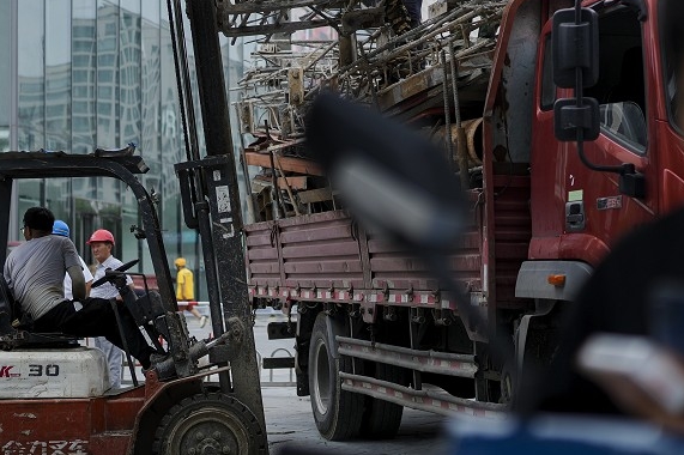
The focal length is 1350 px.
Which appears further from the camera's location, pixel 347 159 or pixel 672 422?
pixel 347 159

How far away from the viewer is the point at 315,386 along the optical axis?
12.2 metres

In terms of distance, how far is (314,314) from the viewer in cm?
1231

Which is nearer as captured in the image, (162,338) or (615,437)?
(615,437)

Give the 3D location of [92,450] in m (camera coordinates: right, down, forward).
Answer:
(-1.57, 1.41, 8.63)

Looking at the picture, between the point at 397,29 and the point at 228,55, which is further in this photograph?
the point at 228,55

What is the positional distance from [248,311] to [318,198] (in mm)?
2903

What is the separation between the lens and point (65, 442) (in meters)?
8.62

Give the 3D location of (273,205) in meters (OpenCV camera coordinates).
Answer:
(-0.67, -0.22, 13.26)

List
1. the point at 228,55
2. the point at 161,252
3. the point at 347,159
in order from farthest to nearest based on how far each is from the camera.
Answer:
the point at 228,55 > the point at 161,252 > the point at 347,159

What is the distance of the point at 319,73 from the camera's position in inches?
469

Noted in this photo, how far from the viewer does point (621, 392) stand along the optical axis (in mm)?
1118

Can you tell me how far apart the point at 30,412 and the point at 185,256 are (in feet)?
92.3

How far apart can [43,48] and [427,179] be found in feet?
92.5

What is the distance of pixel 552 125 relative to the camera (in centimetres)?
709

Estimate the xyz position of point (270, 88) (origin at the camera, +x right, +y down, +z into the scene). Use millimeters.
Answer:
(-779, -1512, 14634)

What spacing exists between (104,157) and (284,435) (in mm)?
4304

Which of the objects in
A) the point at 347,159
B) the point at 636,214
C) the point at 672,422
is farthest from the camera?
the point at 636,214

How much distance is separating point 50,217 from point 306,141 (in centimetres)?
815

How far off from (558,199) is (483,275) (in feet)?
2.45

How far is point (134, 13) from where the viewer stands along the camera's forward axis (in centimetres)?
3284

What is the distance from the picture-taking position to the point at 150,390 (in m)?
8.78

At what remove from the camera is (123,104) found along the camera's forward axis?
105 ft
